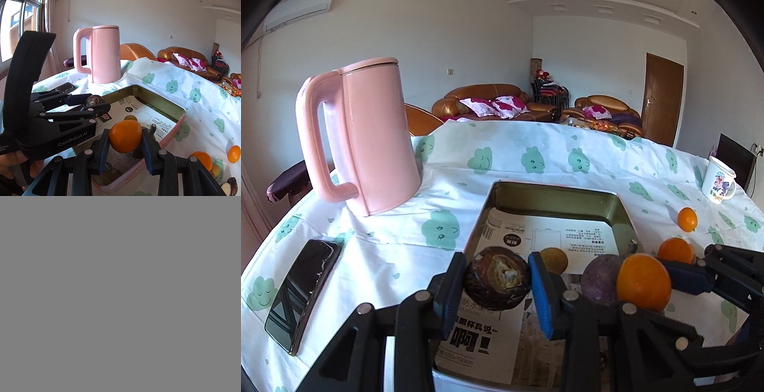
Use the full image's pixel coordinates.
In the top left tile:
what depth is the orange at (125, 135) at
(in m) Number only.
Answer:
0.097
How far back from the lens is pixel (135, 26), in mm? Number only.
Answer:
2002
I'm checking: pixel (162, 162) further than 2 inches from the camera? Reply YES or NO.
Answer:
YES
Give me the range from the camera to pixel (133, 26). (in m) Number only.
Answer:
1.997
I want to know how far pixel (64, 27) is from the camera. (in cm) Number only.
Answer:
162.6
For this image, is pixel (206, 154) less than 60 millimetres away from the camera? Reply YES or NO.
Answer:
NO
